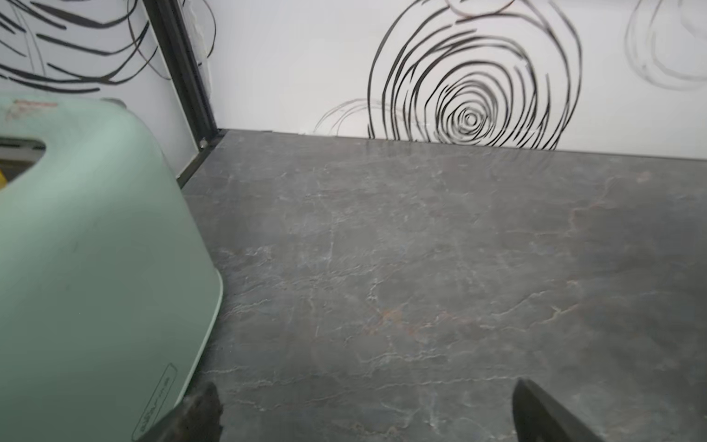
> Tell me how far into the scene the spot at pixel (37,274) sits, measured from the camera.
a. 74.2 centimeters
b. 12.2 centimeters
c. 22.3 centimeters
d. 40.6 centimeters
b
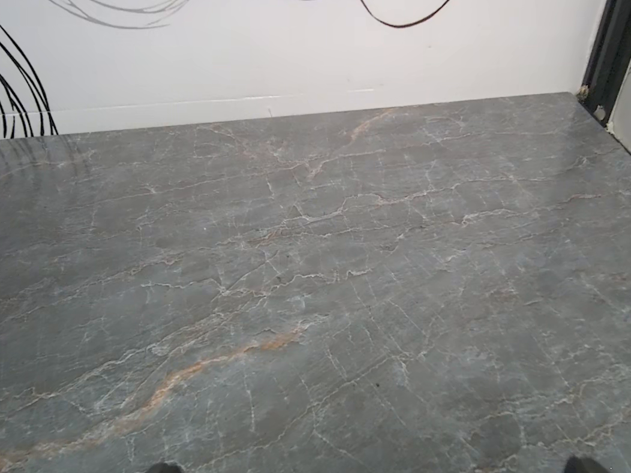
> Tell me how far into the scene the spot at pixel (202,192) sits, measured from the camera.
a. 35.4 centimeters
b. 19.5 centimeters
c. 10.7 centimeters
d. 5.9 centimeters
a
